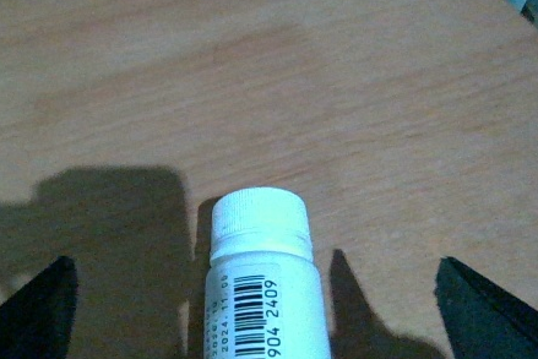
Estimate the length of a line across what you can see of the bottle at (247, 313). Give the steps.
Physical span: about 2.9 cm
Edges: (205, 313), (325, 313)
Apparent span = 325 - 205 = 120 px
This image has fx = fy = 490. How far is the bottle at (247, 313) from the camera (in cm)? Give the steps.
Depth = focal length * physical span / apparent span = 490 * 2.9 / 120 = 11.8 cm
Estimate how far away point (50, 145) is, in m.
0.173
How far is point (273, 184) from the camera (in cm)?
16.0
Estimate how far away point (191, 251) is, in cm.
14.8
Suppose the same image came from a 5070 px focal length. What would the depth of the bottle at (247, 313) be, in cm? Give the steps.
Depth = focal length * physical span / apparent span = 5070 * 2.9 / 120 = 122.5 cm
